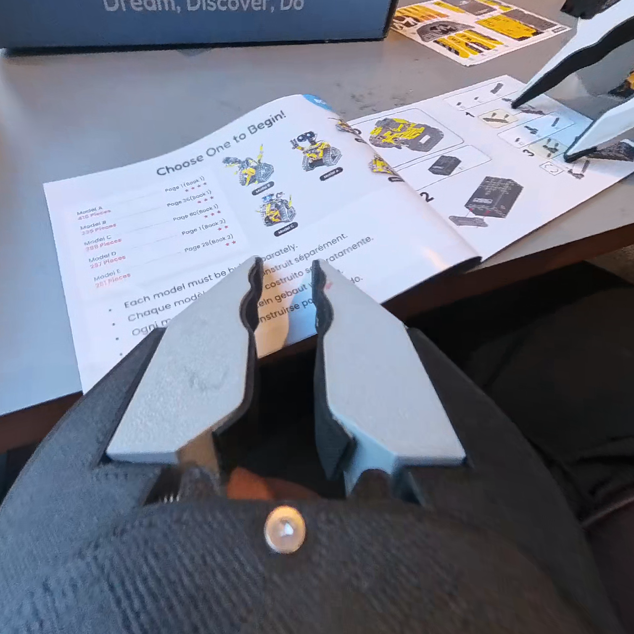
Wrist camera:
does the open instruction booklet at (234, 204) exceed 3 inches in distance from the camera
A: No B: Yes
B
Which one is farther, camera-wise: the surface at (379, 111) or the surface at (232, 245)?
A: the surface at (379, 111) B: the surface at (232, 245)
A
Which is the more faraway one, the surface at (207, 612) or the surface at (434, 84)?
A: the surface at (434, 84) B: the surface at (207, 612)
A
